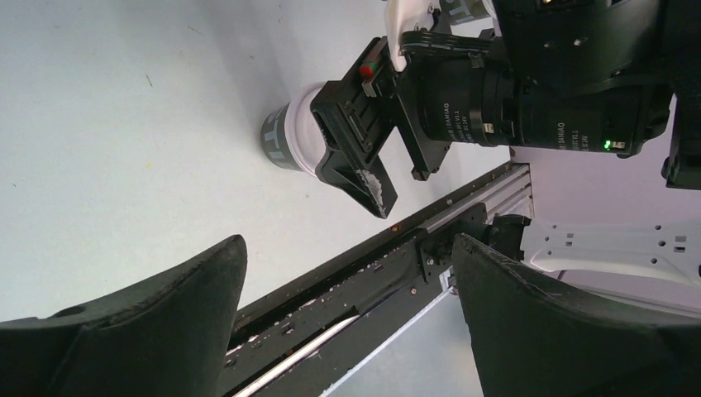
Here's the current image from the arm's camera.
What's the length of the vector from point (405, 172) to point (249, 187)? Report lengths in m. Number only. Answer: 0.248
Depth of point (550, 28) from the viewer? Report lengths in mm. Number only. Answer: 117
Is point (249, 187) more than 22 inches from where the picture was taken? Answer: No.
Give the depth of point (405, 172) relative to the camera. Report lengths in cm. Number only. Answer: 53.3
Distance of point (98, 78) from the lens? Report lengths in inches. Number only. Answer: 11.3
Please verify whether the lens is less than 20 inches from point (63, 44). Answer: Yes.
